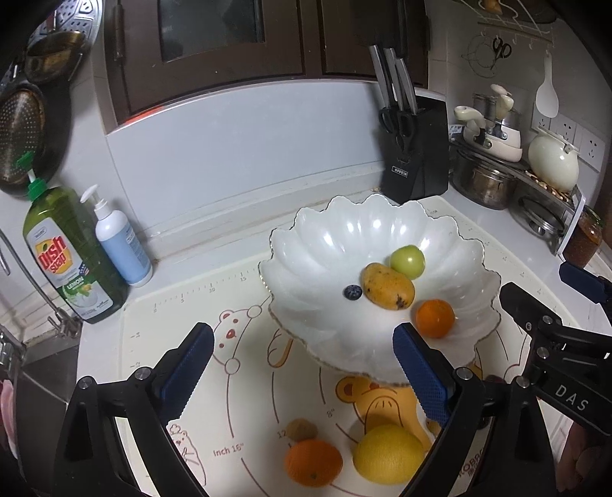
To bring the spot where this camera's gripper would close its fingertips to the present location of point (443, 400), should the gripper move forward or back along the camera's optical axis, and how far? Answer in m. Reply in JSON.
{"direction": "back", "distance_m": 0.072}

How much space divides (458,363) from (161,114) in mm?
475

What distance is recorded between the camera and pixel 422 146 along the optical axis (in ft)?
1.190

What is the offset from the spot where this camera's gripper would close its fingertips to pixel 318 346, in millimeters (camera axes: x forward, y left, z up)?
(73, -14, -44)

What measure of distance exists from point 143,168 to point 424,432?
509 mm

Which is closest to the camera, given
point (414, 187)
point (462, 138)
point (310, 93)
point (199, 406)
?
point (199, 406)

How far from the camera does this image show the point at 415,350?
85mm

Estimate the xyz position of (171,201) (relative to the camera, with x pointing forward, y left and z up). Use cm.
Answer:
(35.1, 22.7, 10.0)

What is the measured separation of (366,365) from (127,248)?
1.182 feet

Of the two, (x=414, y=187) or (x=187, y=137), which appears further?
(x=414, y=187)

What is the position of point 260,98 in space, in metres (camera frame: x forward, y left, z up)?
(0.313, 0.070, 0.263)

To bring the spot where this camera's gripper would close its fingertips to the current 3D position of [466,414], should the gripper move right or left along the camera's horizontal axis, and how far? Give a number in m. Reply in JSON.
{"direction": "right", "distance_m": 0.049}

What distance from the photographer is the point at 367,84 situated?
36.1 cm

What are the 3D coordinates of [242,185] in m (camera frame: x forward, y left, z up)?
(0.399, 0.109, 0.133)

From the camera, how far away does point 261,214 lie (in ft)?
1.422

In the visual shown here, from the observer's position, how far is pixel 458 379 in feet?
0.206

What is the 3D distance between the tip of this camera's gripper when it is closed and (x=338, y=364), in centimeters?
7.2

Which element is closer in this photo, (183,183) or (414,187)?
(183,183)

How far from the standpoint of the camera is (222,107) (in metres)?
0.296

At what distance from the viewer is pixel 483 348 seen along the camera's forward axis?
21.6cm

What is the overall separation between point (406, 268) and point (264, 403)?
234 millimetres

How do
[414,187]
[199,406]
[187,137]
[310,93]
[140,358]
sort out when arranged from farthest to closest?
[414,187] → [310,93] → [187,137] → [140,358] → [199,406]

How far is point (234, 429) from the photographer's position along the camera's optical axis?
182 millimetres

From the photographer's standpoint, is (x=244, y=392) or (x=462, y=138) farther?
(x=462, y=138)

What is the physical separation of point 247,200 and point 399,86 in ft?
1.137

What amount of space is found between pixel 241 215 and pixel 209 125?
17.4cm

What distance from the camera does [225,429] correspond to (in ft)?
0.597
